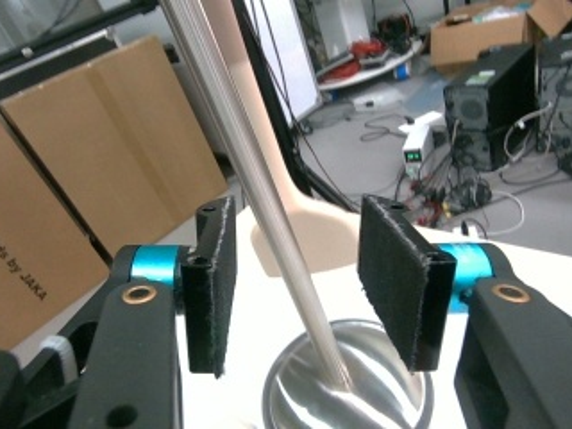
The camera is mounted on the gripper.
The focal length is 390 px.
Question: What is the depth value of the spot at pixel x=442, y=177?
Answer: 160.0 cm

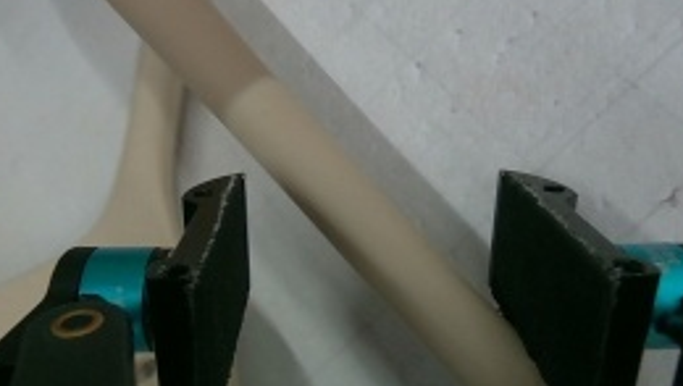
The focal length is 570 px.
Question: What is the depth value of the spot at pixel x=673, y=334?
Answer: 7.0 cm

